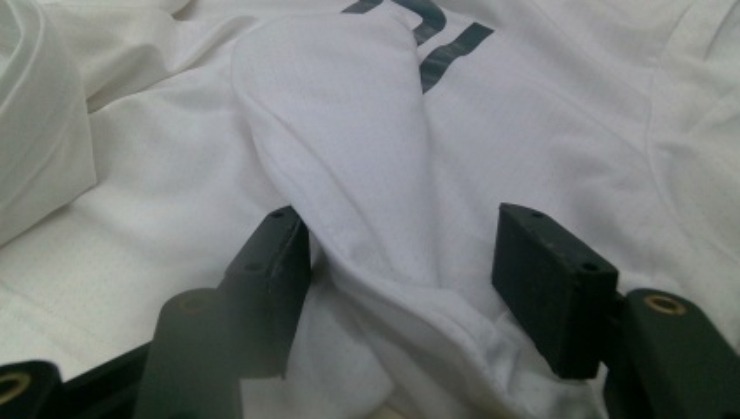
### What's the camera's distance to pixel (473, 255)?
10.0 cm

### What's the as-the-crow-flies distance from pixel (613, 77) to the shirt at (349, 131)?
12.0 cm

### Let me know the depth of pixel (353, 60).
12.4 cm

